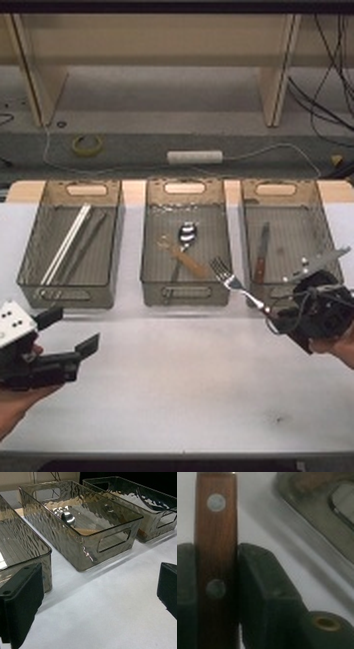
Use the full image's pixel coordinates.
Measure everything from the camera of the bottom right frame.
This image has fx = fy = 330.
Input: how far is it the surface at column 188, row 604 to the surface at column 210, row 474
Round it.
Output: 4 centimeters.
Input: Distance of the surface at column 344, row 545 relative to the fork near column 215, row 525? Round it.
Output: 13 centimeters.
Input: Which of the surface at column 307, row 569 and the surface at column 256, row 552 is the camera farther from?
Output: The surface at column 307, row 569.
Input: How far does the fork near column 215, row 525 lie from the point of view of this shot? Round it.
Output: 9 centimeters.
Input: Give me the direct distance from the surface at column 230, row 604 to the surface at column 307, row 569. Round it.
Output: 12 centimeters.
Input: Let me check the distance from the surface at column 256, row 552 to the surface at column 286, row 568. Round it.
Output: 12 centimeters.
